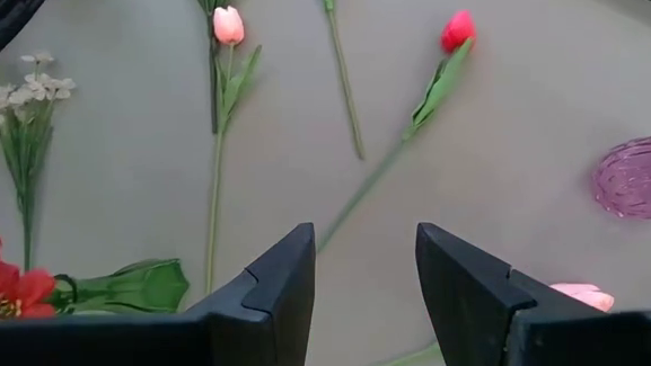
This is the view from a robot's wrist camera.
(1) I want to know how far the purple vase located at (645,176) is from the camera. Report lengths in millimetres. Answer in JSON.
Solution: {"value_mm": 272}
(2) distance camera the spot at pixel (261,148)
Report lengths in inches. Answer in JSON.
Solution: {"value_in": 16.6}
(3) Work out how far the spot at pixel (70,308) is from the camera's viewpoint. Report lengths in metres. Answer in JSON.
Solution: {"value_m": 0.298}
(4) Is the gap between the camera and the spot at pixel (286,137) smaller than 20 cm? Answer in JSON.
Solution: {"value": false}
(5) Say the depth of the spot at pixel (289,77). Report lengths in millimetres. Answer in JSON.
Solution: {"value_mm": 428}
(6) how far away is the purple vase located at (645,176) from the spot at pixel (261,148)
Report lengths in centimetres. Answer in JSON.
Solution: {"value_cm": 35.6}
